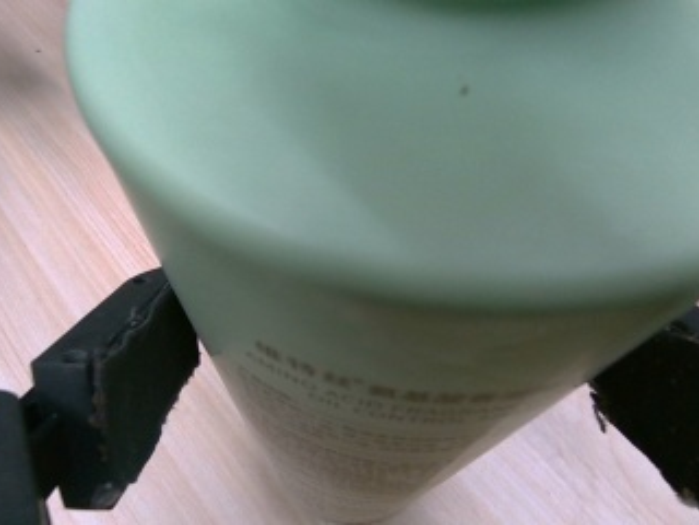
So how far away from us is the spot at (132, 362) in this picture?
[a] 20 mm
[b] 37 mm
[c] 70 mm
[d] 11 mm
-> [c] 70 mm
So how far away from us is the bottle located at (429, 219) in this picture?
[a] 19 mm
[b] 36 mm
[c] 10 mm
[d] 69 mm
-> [b] 36 mm
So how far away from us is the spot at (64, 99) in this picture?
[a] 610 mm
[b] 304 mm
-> [b] 304 mm
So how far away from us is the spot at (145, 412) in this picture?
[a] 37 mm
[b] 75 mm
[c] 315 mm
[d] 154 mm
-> [b] 75 mm
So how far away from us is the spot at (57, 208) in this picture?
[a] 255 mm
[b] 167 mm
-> [a] 255 mm
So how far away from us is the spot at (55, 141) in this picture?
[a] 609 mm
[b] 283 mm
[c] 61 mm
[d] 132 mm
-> [b] 283 mm
